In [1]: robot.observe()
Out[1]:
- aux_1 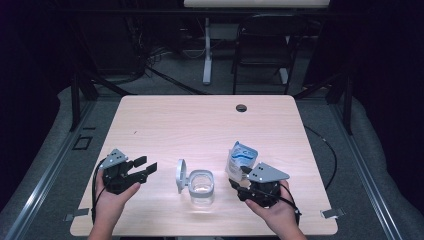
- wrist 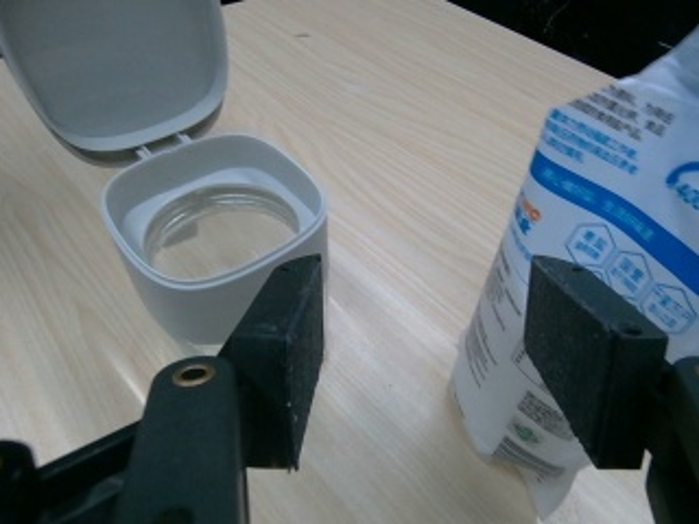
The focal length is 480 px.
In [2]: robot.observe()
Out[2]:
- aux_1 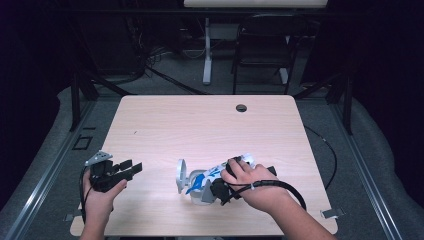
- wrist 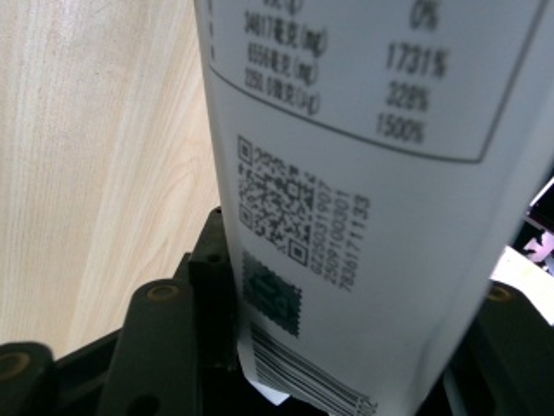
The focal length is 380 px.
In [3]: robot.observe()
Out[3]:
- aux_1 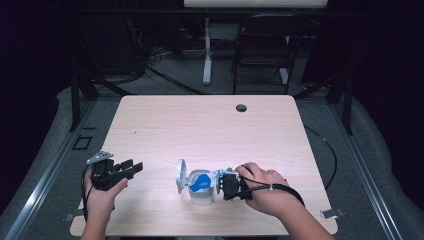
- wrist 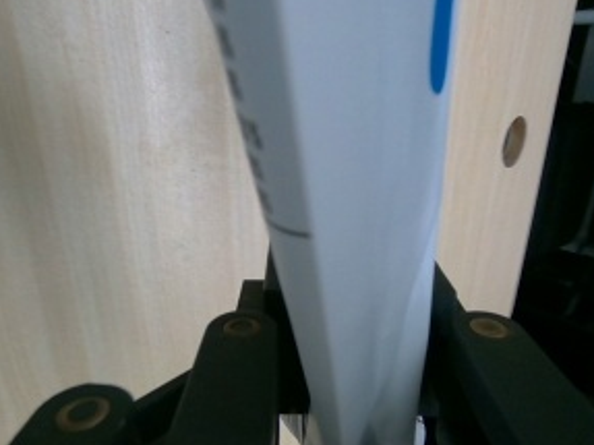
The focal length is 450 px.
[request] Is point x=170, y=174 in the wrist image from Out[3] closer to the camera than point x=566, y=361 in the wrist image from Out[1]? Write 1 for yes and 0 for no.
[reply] 0
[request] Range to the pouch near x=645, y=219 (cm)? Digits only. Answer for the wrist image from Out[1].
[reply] 11.2
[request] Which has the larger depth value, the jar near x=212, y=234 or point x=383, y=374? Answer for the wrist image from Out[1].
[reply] jar near x=212, y=234
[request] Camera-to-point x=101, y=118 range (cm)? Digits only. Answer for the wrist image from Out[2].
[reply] 20.4
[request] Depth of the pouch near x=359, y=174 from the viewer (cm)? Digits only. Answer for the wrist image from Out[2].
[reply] 5.1
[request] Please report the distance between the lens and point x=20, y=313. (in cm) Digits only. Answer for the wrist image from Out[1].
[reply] 26.9
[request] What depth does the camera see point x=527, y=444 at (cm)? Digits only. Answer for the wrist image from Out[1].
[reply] 17.7
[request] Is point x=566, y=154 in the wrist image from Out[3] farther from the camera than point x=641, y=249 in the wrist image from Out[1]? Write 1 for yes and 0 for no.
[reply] 1
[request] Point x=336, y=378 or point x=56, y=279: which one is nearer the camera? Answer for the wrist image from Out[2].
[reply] point x=336, y=378
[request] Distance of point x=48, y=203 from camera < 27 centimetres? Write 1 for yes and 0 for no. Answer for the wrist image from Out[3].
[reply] 1
